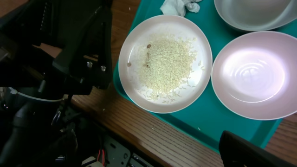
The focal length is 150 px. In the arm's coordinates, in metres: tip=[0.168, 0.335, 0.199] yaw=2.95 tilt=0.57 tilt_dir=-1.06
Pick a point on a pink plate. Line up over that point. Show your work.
Pink plate: pixel (132, 81)
Where the gripper would land: (188, 102)
Gap right in the picture ≈ -0.119 m
Gap up in the picture ≈ 0.038 m
Picture right, in the arm's axes = (cos(yaw), sin(yaw)) = (cos(2.95), sin(2.95)) = (-0.982, 0.190)
Picture up, in the arm's axes = (-sin(yaw), cos(yaw)) = (-0.190, -0.982)
Move = gap right * picture right + gap up * picture up = -0.119 * (-0.982, 0.190) + 0.038 * (-0.190, -0.982) = (0.110, -0.060) m
Goal = tip + move = (0.168, 0.335) + (0.110, -0.060) = (0.278, 0.275) m
Distance to move = sqrt(0.110^2 + (-0.060)^2) = 0.125 m
Already lined up (within 0.02 m)? 0.125 >= 0.02, so no
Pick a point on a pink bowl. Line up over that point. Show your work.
Pink bowl: pixel (252, 73)
Where the gripper would land: (188, 102)
Gap right in the picture ≈ 0.100 m
Gap up in the picture ≈ 0.050 m
Picture right, in the arm's axes = (cos(yaw), sin(yaw)) = (cos(2.95), sin(2.95)) = (-0.982, 0.190)
Picture up, in the arm's axes = (-sin(yaw), cos(yaw)) = (-0.190, -0.982)
Move = gap right * picture right + gap up * picture up = 0.100 * (-0.982, 0.190) + 0.050 * (-0.190, -0.982) = (-0.108, -0.030) m
Goal = tip + move = (0.168, 0.335) + (-0.108, -0.030) = (0.060, 0.305) m
Distance to move = sqrt((-0.108)^2 + (-0.030)^2) = 0.112 m
Already lined up (within 0.02 m)? 0.112 >= 0.02, so no
